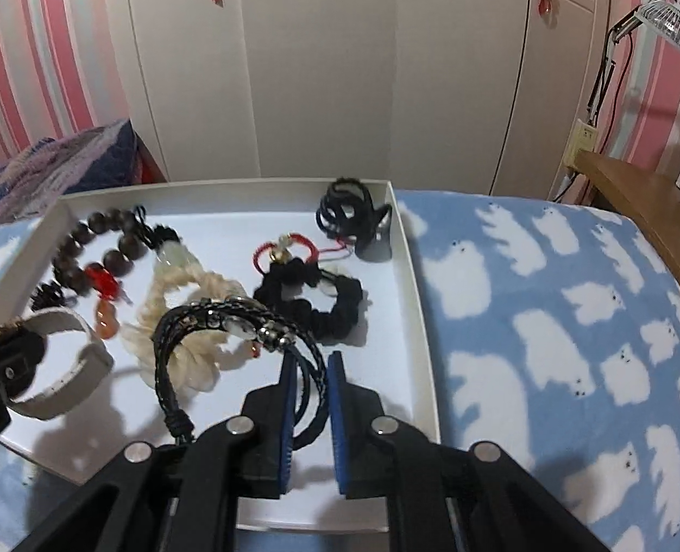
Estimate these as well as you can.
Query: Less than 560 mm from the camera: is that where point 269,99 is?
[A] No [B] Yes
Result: [A]
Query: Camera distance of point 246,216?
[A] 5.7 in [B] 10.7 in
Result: [B]
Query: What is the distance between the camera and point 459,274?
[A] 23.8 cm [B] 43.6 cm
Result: [A]
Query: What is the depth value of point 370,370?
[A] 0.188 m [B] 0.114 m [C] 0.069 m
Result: [A]
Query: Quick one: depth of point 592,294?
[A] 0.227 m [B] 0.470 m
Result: [A]
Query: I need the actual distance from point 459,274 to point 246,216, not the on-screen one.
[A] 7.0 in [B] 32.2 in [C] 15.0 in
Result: [A]
